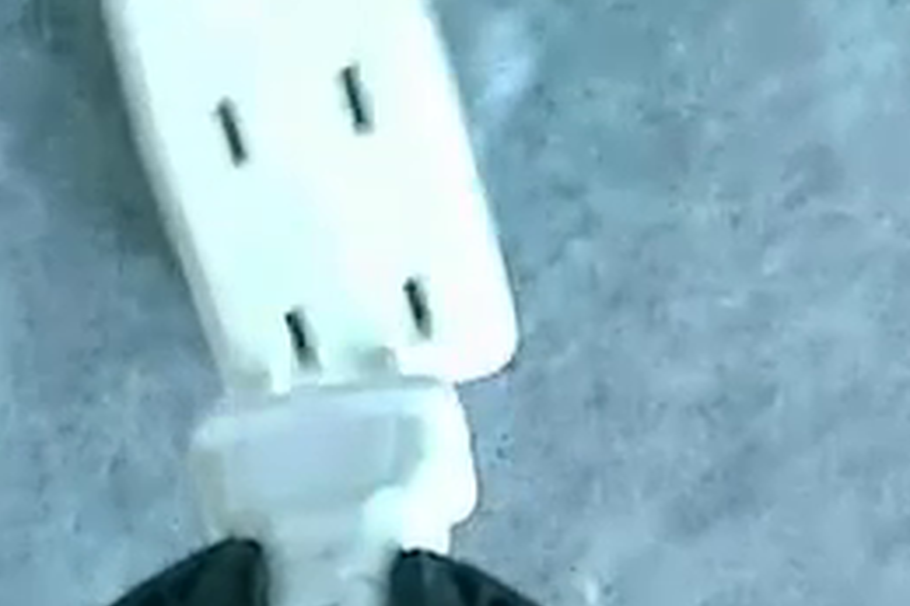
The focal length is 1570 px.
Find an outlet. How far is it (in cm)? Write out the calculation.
Pixel: (299, 117)
Opposite edges: (158, 194), (463, 113)
Size in pixels = √((463 - 158)² + (194 - 113)²) = 316 px
Physical size ≈ 3.0 cm
Depth = focal length · physical size / size in pixels = 1570 · 3.0 / 316 = 14.9 cm
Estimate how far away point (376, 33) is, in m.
0.144
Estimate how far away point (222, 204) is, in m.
0.148
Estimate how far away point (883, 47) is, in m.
0.165
